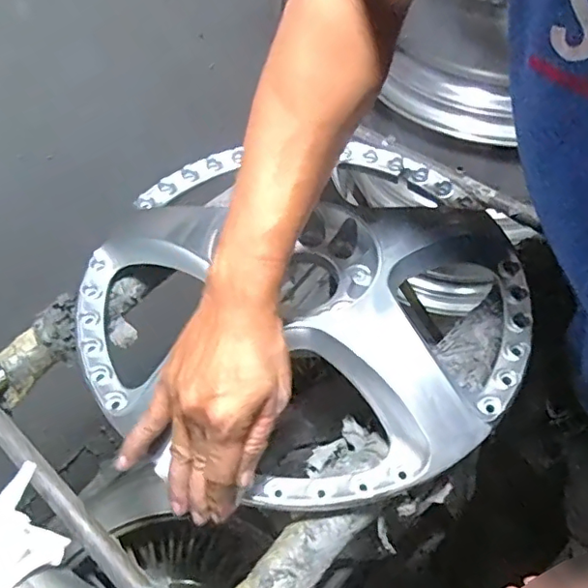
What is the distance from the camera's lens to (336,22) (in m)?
0.348

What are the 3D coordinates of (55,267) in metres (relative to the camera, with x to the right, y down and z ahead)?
(-0.330, -0.037, 0.764)

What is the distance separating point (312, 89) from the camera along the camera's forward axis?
0.363 meters

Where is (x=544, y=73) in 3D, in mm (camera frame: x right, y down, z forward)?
(130, -114, 287)

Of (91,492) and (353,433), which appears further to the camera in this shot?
(91,492)

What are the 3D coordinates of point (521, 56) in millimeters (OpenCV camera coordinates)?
(121, -126, 294)

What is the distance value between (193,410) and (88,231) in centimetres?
51.5

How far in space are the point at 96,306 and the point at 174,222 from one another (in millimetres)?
128

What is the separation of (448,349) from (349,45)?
282mm

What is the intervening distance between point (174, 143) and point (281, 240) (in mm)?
522

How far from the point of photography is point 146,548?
73.9cm

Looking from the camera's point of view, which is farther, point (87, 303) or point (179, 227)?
point (179, 227)

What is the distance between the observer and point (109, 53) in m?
0.701

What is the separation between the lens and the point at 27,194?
0.711m

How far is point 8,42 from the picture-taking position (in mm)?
594

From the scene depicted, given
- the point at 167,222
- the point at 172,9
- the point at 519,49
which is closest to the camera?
the point at 519,49

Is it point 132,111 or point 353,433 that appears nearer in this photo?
point 353,433

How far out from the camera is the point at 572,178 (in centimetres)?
31.0

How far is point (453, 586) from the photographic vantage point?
0.947 metres

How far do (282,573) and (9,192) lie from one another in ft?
1.845

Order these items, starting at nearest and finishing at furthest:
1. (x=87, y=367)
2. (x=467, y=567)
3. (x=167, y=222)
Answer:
(x=87, y=367)
(x=167, y=222)
(x=467, y=567)

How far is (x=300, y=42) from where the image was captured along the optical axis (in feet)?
1.179

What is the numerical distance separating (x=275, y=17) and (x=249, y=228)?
596 mm
